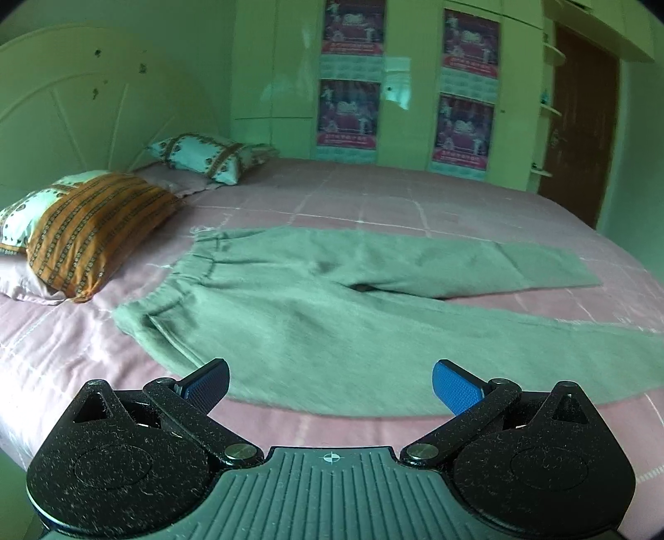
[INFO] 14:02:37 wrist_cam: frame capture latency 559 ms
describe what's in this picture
A pair of green pants is laid flat on a bed with a pink cover, with patterned pillows on the left, cupboards and a brown door behind, and a black gripper in front.
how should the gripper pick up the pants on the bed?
Pinch the waistband gently and lift slowly so the fabric doesn't snag or bunch up.
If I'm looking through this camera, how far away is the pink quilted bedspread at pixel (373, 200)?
0.840 m.
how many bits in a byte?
Eight bits
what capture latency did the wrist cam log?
The wrist cam logged a frame capture latency of 559 ms.
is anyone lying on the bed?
No, nobody's there.
